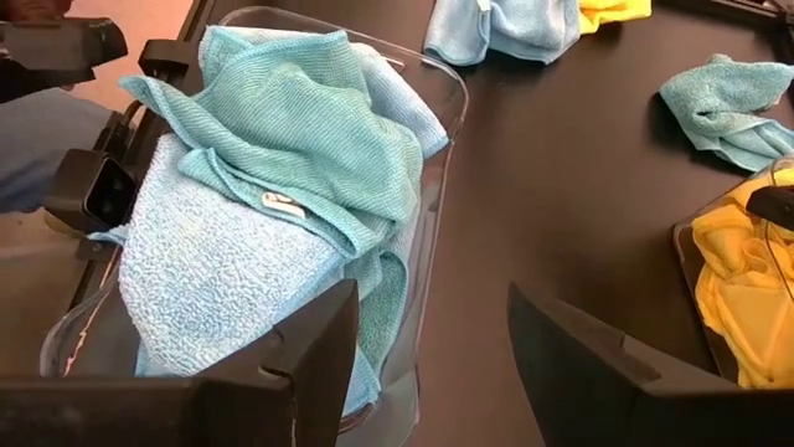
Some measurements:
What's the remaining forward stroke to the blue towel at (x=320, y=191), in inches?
4.9 in
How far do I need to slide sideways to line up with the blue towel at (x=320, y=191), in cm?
left 5.5 cm
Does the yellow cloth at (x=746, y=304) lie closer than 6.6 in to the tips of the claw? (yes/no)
no
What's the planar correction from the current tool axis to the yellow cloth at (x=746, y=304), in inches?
right 10.6 in and down 4.6 in
